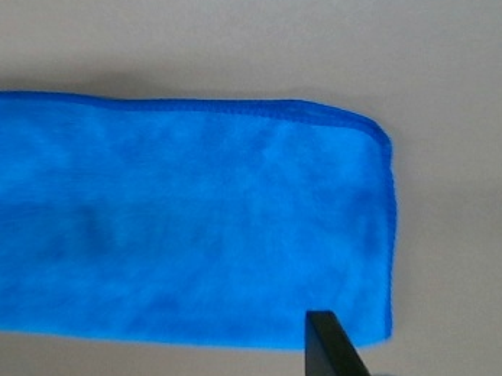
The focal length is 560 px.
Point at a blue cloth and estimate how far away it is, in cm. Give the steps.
Position in the image: (171, 221)
Opposite edges: (112, 338), (133, 100)
Apparent span = √((133 − 112)² + (338 − 100)²) = 239 px
Real span ≈ 14.4 cm
Depth = focal length × real span / apparent span = 560 × 14.4 / 239 = 33.7 cm
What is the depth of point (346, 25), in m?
0.308
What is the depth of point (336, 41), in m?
0.310
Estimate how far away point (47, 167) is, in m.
0.321
